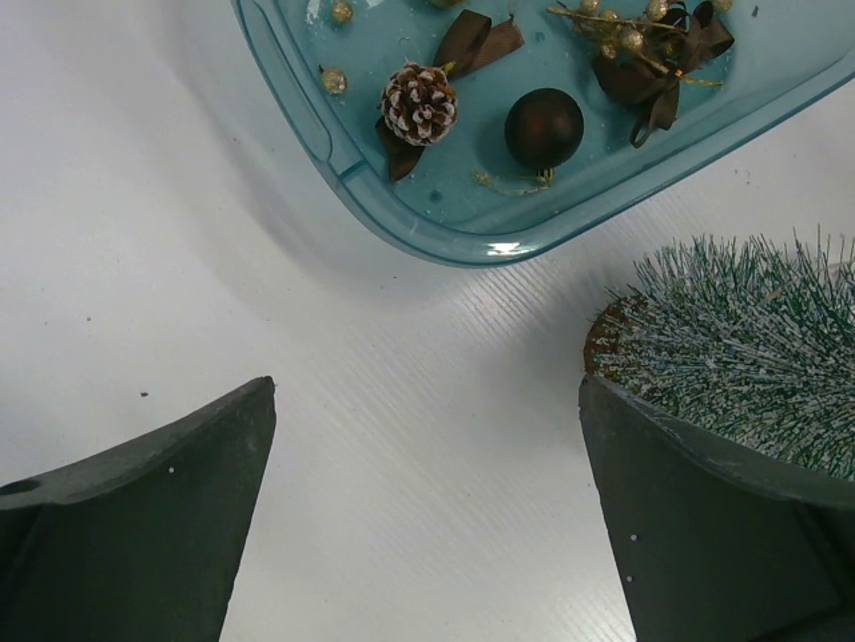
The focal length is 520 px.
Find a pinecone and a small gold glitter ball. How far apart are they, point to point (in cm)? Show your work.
Pinecone: pixel (420, 99), depth ≈ 29.2 cm
Small gold glitter ball: pixel (334, 79), depth ≈ 31.2 cm
Offset in the image plane ≈ 5.6 cm
Depth offset = 31.2 − 29.2 = 2.0 cm
Distance = √(offset in the image plane² + depth offset²) = √(5.6² + 2.0²) = 5.9 cm
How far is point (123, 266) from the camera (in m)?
0.288
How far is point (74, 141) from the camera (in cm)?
28.6
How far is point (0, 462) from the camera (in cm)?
26.9
